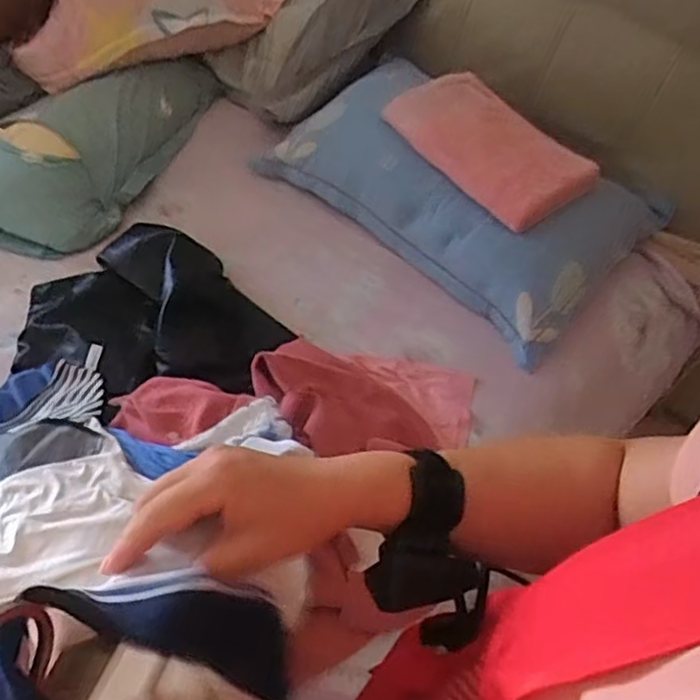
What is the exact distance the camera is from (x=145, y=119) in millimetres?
1401

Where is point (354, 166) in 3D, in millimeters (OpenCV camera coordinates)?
(9, -361, 1336)

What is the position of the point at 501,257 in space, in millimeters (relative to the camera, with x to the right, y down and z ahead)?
(274, -167, 1230)

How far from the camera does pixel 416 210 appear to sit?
1287mm

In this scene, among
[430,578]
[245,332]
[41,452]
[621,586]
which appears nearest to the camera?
[621,586]

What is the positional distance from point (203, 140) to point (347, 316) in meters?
0.54

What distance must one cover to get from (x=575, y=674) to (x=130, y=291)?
1.06 m

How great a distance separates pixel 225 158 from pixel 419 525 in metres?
1.18

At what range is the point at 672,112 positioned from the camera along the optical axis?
1.37 metres

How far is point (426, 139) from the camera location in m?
1.25

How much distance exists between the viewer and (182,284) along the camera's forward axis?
1.15 m

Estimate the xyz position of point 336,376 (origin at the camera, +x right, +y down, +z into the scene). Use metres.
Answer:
(-0.022, 0.044, 1.096)

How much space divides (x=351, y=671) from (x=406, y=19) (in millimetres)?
1425

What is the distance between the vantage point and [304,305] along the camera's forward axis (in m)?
1.25

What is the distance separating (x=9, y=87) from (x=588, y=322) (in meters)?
1.24

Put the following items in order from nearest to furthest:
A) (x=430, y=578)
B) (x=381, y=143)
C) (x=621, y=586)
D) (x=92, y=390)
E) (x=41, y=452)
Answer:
1. (x=621, y=586)
2. (x=430, y=578)
3. (x=41, y=452)
4. (x=92, y=390)
5. (x=381, y=143)

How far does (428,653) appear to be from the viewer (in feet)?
1.58

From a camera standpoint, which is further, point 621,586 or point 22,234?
point 22,234

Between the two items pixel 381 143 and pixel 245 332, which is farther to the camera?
pixel 381 143

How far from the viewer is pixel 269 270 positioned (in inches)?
50.89

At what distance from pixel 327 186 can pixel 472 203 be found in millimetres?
302

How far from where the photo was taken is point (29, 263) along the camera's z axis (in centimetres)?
123.4

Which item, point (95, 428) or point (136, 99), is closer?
point (95, 428)
